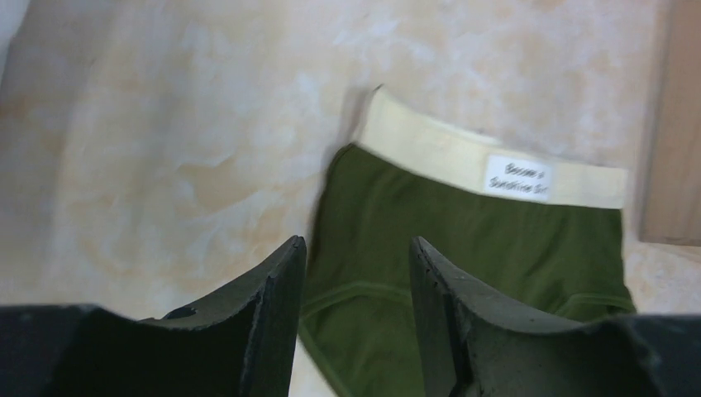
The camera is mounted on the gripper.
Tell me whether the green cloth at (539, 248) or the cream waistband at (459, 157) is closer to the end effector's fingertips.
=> The cream waistband
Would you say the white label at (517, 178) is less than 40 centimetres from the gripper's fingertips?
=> Yes
